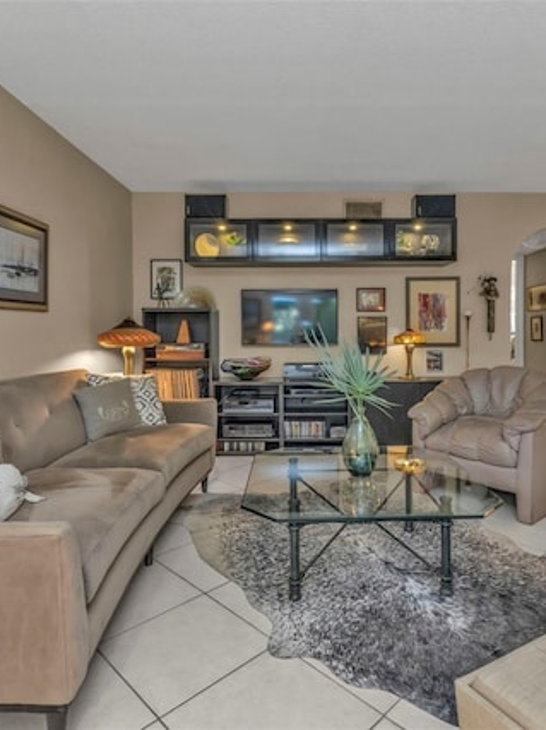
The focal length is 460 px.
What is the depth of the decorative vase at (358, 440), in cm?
246.5
